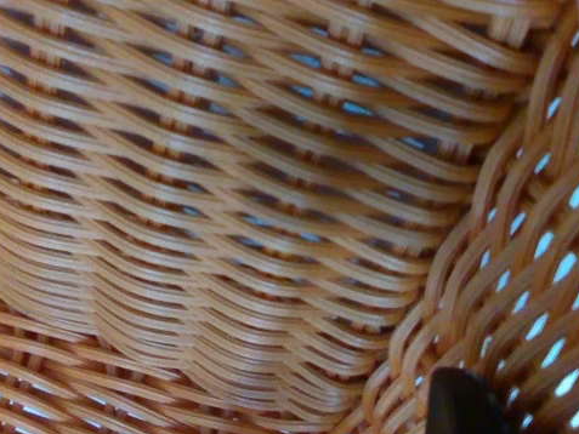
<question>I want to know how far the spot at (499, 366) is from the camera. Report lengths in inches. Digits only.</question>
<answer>5</answer>
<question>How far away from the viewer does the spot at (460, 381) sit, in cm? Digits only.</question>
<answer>12</answer>
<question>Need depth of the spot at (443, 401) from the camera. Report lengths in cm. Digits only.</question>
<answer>12</answer>
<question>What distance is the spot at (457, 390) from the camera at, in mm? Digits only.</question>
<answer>116</answer>
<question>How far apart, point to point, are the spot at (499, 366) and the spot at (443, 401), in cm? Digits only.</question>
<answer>2</answer>
